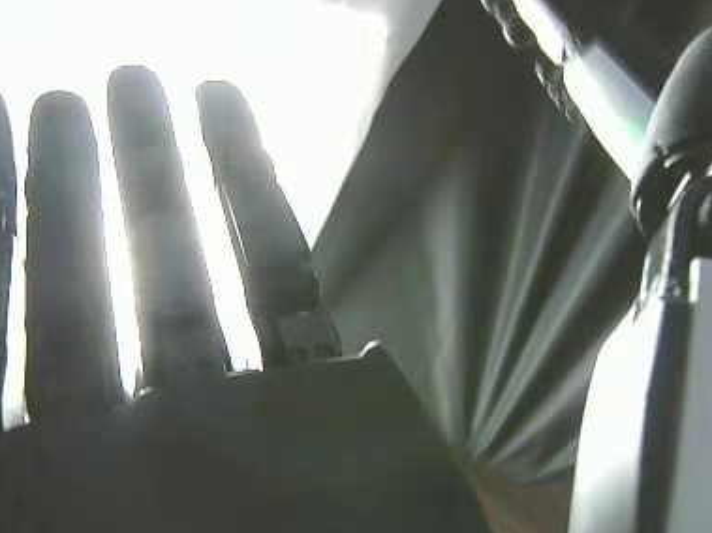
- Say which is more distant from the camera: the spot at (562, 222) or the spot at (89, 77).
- The spot at (562, 222).
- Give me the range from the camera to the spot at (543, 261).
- 89.1 centimetres.
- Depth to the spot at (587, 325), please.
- 87.6 centimetres.
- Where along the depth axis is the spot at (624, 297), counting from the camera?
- 84.4 centimetres.
